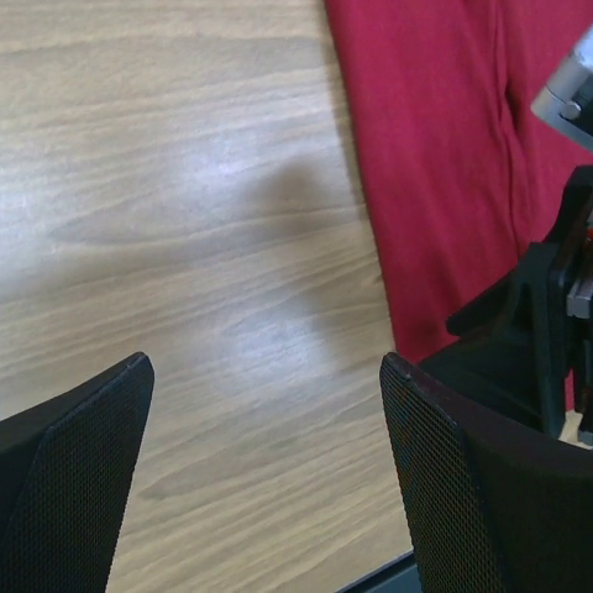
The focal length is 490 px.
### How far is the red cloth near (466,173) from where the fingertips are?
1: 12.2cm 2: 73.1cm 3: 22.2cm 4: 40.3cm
3

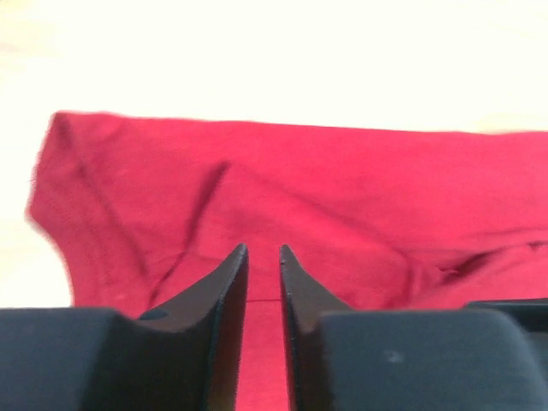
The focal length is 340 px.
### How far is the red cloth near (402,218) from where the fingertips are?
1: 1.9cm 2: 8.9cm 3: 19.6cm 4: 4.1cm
3

